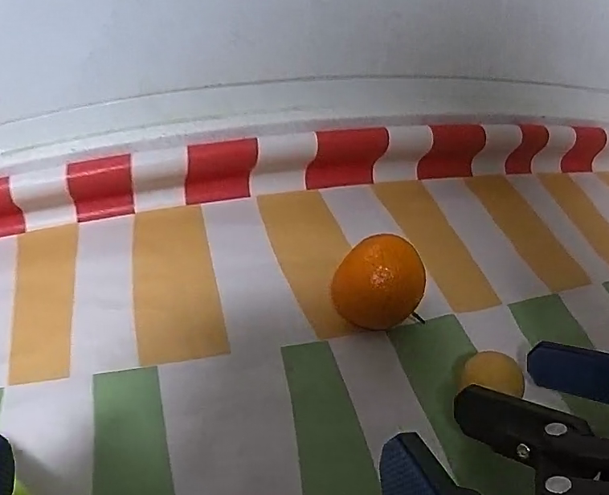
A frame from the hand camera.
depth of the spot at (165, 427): 16.8 cm
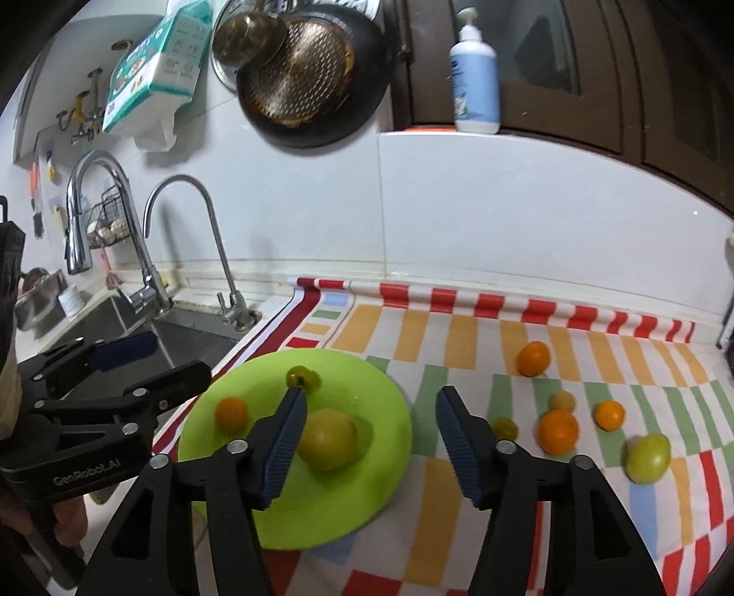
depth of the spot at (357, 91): 25.3 cm
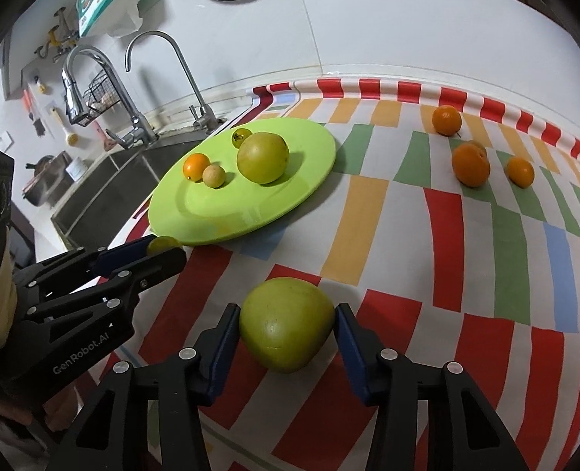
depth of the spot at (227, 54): 37.2 cm
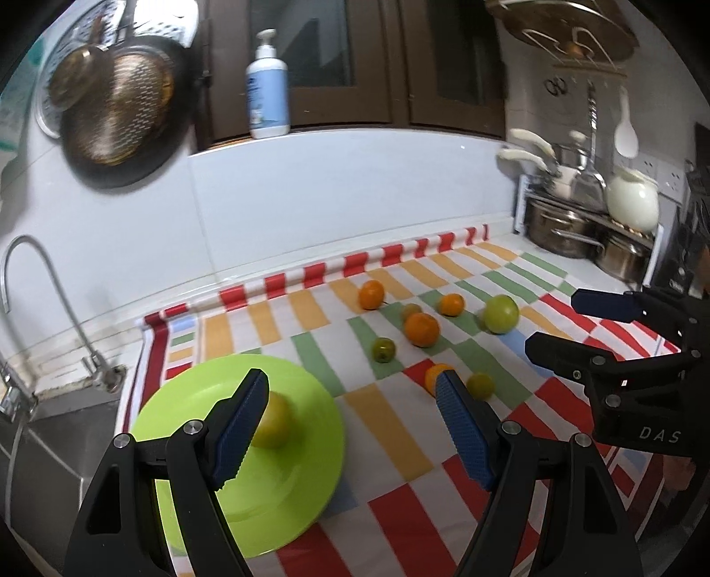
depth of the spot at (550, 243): 52.9 cm
